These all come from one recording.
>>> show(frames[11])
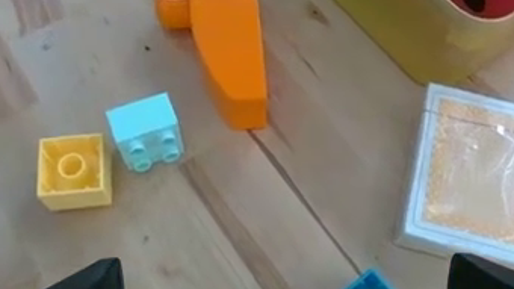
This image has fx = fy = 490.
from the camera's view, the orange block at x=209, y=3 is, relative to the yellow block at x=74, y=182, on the right.
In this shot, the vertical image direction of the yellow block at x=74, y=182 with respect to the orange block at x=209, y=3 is down.
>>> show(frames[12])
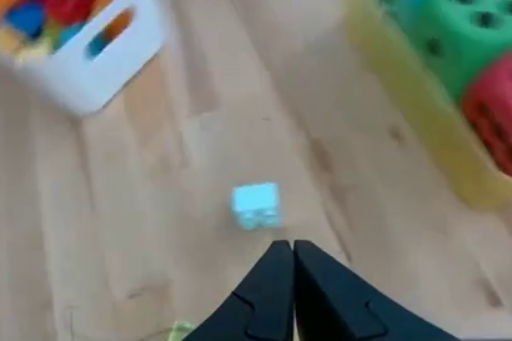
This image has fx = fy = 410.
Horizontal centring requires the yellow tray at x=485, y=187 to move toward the left.
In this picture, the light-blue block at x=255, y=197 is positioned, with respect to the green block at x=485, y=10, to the left.
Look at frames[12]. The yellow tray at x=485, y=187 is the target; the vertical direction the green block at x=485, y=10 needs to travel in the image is down.
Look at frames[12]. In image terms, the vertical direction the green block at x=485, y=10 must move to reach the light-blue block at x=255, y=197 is down.
